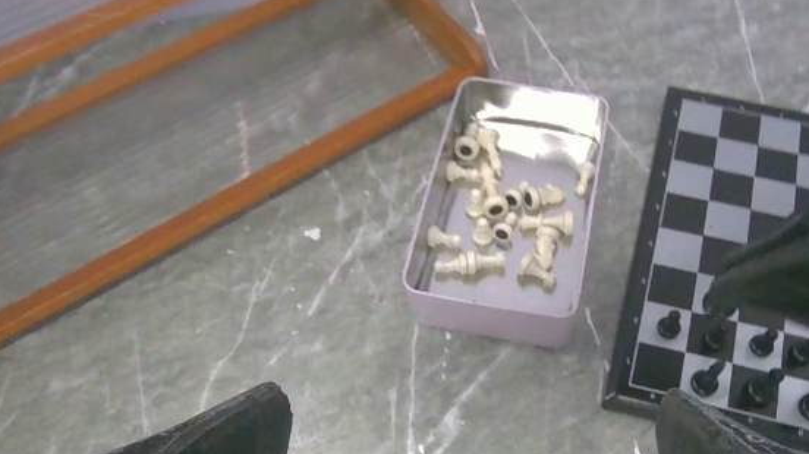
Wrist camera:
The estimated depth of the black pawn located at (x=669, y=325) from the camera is 42.4 cm.
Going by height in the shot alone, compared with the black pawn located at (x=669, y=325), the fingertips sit lower.
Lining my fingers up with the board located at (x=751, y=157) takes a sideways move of 20.2 cm to the right.
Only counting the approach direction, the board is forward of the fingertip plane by 33.4 cm.
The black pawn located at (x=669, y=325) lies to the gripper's right.
